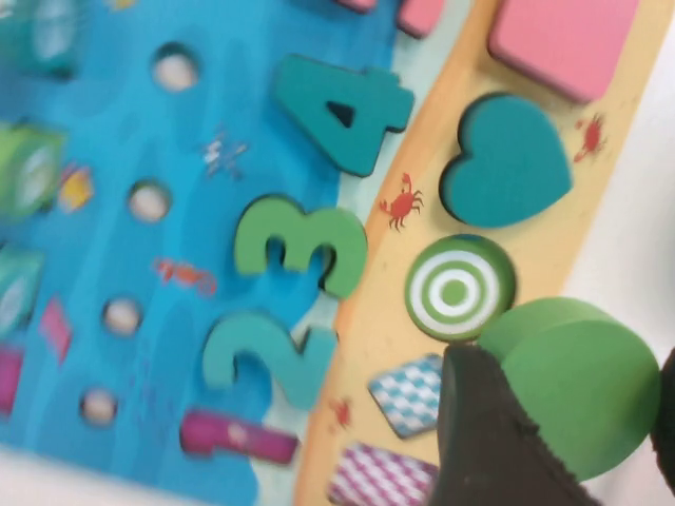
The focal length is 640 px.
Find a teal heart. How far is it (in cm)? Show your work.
Pixel: (512, 173)
Opposite edges: (490, 227), (533, 103)
Apparent size = sqrt((533 - 490)^2 + (227 - 103)^2) = 131 px
Actual size: about 3.4 cm
Distance from the camera = focal length * actual size / apparent size = 640 * 3.4 / 131 = 16.6 cm
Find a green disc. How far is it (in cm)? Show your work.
Pixel: (460, 285)
Opposite edges: (415, 323), (501, 248)
Apparent size = sqrt((501 - 415)^2 + (323 - 248)^2) = 114 px
Actual size: about 3.4 cm
Distance from the camera = focal length * actual size / apparent size = 640 * 3.4 / 114 = 19.1 cm
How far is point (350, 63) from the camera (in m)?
0.172
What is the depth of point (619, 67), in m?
0.175
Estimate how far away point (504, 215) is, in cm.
17.8
